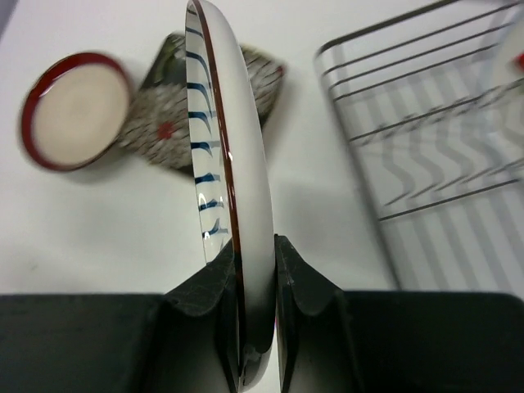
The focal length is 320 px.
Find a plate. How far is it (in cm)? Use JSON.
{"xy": [77, 104], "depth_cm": 51.9}
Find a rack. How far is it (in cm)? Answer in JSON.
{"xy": [415, 104], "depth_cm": 43.1}
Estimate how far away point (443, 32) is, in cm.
44.7
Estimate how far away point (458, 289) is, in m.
0.38
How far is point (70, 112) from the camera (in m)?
0.52
